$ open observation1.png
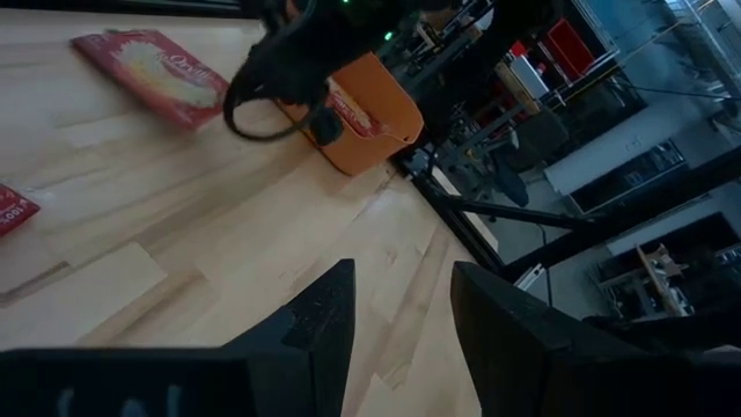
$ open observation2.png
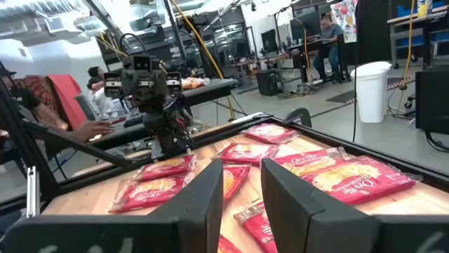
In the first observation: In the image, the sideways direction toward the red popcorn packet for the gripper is left.
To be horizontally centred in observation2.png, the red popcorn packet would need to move left.
